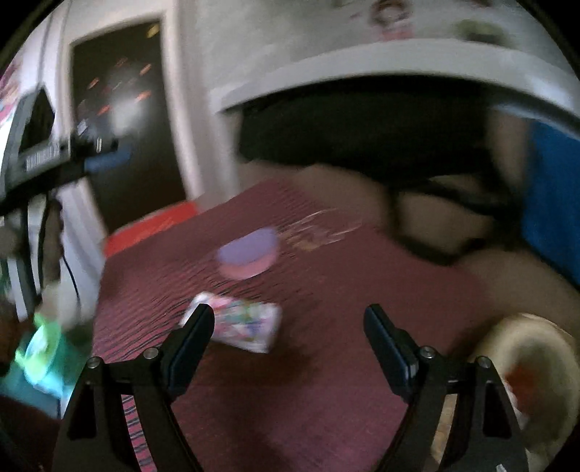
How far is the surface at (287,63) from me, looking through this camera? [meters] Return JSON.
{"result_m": 0.785}
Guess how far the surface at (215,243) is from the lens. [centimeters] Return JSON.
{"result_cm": 42.7}
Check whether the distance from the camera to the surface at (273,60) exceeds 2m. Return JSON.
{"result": false}
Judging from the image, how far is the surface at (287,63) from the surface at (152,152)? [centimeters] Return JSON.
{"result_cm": 163.1}
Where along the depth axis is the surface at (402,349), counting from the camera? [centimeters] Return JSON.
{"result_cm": 7.2}
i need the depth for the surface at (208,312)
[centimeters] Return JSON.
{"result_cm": 10.1}
